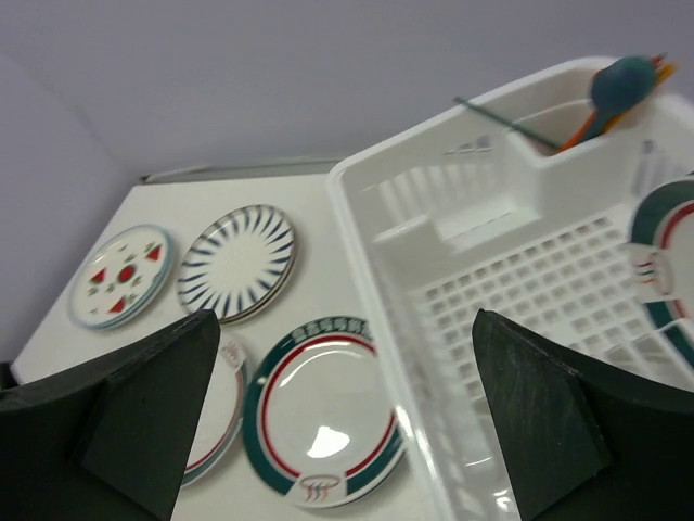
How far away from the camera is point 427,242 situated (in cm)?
45.0

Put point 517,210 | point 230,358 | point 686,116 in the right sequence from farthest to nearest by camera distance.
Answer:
1. point 230,358
2. point 517,210
3. point 686,116

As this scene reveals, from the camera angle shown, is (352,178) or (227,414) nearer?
(352,178)

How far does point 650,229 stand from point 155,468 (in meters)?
0.363

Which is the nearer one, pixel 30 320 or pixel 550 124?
pixel 550 124

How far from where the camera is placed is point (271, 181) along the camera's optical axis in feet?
2.444

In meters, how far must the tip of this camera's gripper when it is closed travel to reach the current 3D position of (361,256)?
0.225

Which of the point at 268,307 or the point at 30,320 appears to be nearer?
the point at 268,307

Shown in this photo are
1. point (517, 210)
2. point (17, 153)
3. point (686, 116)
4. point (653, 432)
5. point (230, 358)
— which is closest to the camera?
point (653, 432)

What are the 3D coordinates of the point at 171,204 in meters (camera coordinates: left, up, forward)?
(0.334, 0.106, 0.831)

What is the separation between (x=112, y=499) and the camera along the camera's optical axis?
8.4 centimetres

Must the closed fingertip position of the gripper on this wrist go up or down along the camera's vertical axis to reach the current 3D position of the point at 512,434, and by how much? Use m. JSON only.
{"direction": "down", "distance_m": 0.026}

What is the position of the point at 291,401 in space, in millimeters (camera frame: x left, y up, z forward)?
(59, -161, 485)

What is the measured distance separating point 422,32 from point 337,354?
39.0cm

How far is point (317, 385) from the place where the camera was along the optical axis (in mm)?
482

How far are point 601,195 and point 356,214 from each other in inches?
10.23

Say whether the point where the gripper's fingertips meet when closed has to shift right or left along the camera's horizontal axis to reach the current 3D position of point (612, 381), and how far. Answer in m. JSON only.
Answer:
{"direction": "right", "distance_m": 0.052}

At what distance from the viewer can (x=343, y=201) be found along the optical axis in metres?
0.424

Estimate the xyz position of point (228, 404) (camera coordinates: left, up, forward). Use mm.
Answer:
(140, -177, 519)

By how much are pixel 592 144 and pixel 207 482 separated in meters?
0.532

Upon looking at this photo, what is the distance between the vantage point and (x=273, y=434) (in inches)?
18.35

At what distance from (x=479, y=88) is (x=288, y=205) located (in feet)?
1.074

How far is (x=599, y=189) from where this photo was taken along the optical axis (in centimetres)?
43.8

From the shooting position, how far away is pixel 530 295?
1.449 ft

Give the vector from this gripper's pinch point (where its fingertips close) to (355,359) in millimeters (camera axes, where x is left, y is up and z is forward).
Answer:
(-13, -93, 333)

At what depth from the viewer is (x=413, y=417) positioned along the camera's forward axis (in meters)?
0.283

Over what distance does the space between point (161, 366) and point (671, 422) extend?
10.1cm
